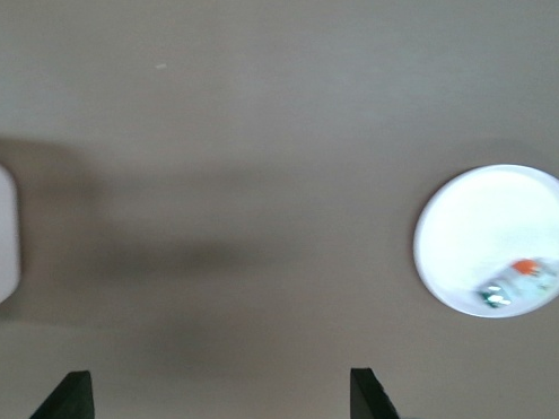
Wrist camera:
Operator: which one is more distant pixel <365, 46> or pixel <129, 384>
Robot: Pixel <129, 384>, I'd say.
Operator: i need the depth for pixel <313, 142>
Robot: Somewhere near 52.6 cm.
Operator: Along the viewing direction, how far away is pixel <410, 154>?
Robot: It's 52.4 cm away.
Operator: What's the 3D distance pixel <320, 286> to pixel <365, 46>?
Robot: Approximately 29.1 cm.
Operator: So how far away from us is pixel <124, 18> in this picture?
Robot: It's roughly 50.6 cm from the lens.
Operator: What's the distance between pixel <313, 142> and pixel <138, 192>?
Robot: Roughly 22.8 cm in a straight line.
Operator: camera to pixel <138, 192> distance pls
Robot: 54.7 cm.
